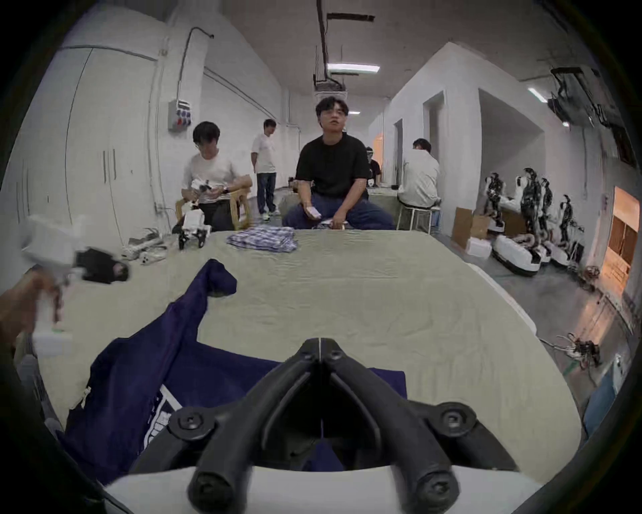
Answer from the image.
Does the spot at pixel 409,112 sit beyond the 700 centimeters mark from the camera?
no
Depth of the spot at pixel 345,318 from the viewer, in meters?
0.392 meters
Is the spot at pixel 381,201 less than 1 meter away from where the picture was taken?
no
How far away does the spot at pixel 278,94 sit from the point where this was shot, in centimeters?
649.3 centimeters
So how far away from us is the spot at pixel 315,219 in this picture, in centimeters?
107.5 centimeters
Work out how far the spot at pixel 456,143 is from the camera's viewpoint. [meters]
1.852 meters
